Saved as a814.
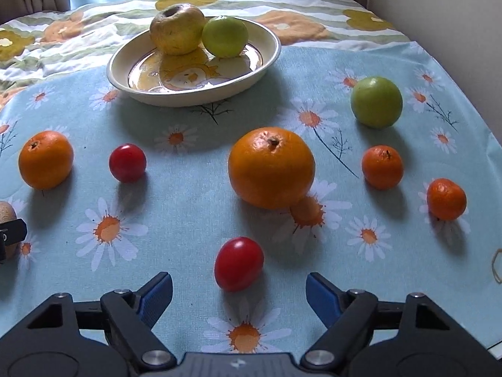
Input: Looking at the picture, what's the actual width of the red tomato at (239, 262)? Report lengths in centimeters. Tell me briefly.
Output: The red tomato at (239, 262): about 2.8 cm.
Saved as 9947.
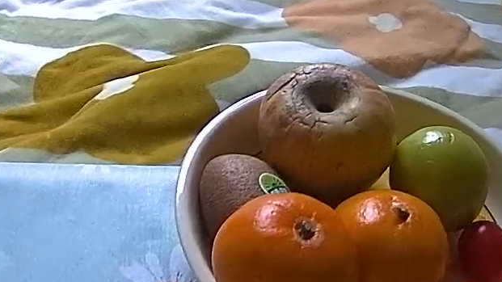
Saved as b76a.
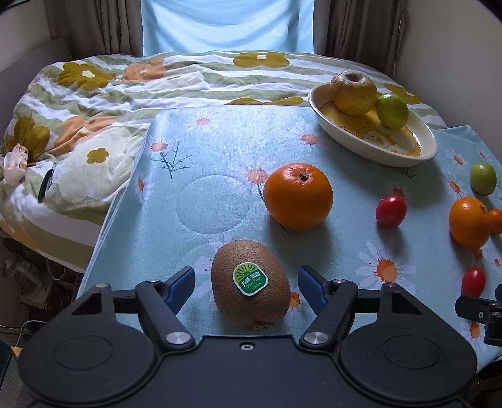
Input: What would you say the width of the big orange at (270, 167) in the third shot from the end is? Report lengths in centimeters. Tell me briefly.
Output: roughly 5.8 cm
